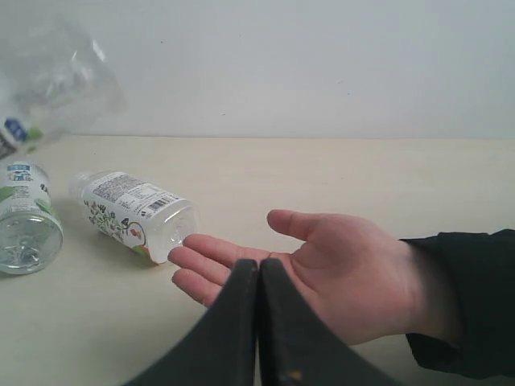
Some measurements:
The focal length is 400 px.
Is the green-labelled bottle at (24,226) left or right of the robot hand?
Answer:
left
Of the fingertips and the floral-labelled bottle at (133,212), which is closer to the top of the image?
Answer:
the floral-labelled bottle at (133,212)
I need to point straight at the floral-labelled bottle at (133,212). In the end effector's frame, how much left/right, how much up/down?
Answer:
left: 116 millimetres and down: 91 millimetres
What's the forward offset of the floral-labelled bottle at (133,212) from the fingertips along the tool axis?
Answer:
244 millimetres
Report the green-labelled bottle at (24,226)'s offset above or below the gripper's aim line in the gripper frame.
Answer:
down: 105 millimetres
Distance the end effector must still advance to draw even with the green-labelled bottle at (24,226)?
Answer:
246 millimetres
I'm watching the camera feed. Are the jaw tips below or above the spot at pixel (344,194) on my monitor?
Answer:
below
